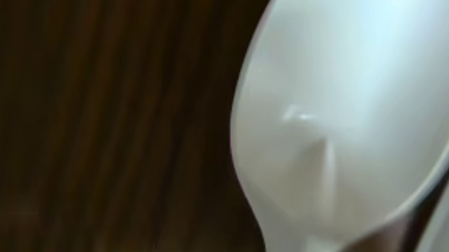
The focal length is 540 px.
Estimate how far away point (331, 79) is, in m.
0.099
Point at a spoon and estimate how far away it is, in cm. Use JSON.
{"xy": [364, 70], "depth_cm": 9.8}
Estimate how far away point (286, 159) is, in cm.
10.4
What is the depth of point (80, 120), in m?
0.105
